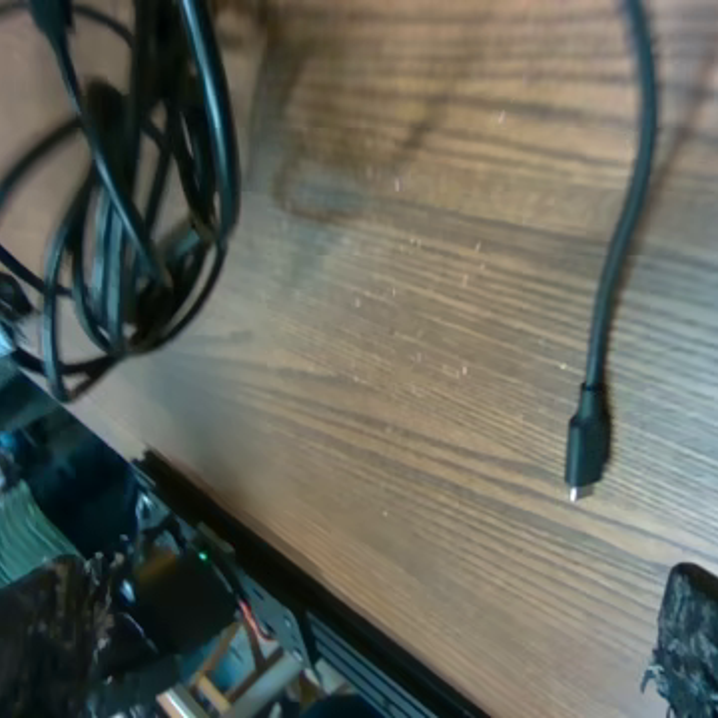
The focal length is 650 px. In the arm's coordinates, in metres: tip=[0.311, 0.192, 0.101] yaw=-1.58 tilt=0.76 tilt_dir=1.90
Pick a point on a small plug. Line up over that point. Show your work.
Small plug: pixel (591, 421)
Going straight down, the gripper lands at: (689, 293)
Gap right in the picture ≈ -0.015 m
Gap up in the picture ≈ -0.051 m
Picture right, in the arm's axes = (cos(yaw), sin(yaw)) = (cos(-1.58), sin(-1.58)) = (-0.009, -1.000)
Picture up, in the arm's axes = (-sin(yaw), cos(yaw)) = (1.000, -0.009)
Move = gap right × picture right + gap up × picture up = -0.015 × (-0.009, -1.000) + (-0.051) × (1.000, -0.009) = (-0.051, 0.015) m
Target = tip + move = (0.311, 0.192) + (-0.051, 0.015) = (0.260, 0.207) m
Distance to move = √((-0.051)² + 0.015²) = 0.053 m
Lined up before the move (within 0.02 m)? 0.053 ≥ 0.02, so no
